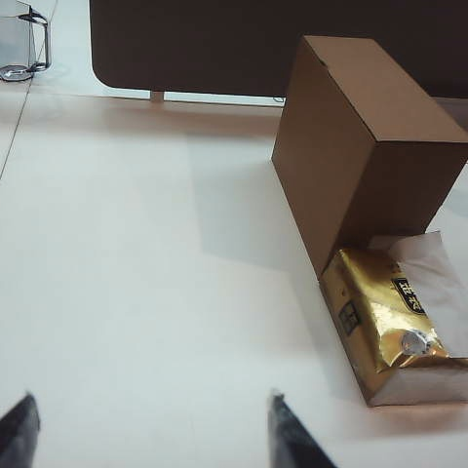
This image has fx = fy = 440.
- Give the lateral move that would center the gripper on the box at <363, 146>.
Options: right by 152 mm | left by 152 mm
- right by 152 mm
- Along the gripper's pointing direction, how far is the fingertip plane from the box at <363, 146>?
Options: 311 mm | 195 mm
- 311 mm
